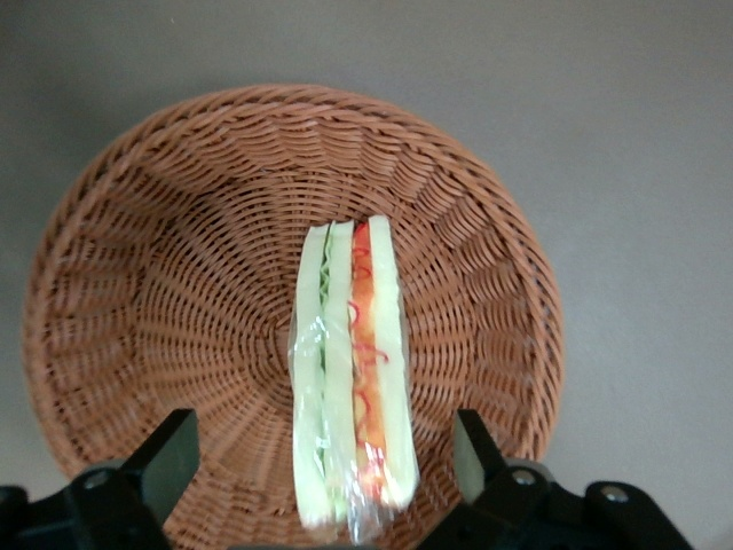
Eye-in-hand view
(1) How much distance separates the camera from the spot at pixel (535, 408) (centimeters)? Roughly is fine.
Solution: It's roughly 24 centimeters from the lens.
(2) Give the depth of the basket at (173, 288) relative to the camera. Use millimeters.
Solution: The depth is 275 millimeters.
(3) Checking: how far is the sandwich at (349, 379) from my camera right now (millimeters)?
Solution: Maybe 214 millimeters.
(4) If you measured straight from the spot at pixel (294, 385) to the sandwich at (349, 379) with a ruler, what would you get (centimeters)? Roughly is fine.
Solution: It's about 3 centimeters.
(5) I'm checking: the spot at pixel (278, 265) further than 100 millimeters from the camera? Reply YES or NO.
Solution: YES.
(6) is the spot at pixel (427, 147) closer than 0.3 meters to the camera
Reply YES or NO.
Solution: YES.
